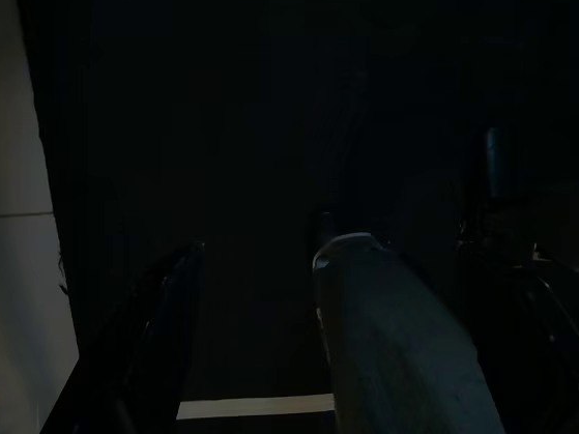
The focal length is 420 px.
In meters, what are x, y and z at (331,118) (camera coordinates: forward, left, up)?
(0.529, -0.055, 0.125)

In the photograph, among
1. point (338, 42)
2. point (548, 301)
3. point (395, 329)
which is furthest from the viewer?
point (338, 42)

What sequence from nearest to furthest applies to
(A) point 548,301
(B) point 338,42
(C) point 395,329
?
(A) point 548,301, (C) point 395,329, (B) point 338,42

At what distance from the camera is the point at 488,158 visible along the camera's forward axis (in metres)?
0.517

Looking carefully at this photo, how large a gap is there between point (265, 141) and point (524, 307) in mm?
485

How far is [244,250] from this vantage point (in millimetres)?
569

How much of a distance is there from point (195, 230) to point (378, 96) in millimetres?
299

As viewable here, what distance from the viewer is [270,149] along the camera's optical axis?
0.542 m

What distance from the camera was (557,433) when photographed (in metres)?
0.066

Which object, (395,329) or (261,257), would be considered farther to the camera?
(261,257)

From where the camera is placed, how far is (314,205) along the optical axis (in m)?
0.554

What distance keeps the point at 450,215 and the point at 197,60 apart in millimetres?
378

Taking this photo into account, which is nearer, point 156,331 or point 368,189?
point 156,331

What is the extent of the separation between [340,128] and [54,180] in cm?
38.2

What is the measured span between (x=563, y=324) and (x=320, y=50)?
496 millimetres

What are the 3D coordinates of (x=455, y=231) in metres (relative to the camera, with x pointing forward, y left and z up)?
(0.535, -0.218, -0.019)

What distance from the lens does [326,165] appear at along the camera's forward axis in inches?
21.33

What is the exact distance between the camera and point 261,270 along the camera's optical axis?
57.5 cm

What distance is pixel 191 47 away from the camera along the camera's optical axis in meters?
0.518

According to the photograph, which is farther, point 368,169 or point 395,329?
point 368,169

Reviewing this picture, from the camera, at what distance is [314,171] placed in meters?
0.545

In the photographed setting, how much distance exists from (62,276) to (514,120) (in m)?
0.637

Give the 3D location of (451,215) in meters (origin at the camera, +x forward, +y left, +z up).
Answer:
(0.533, -0.211, 0.001)
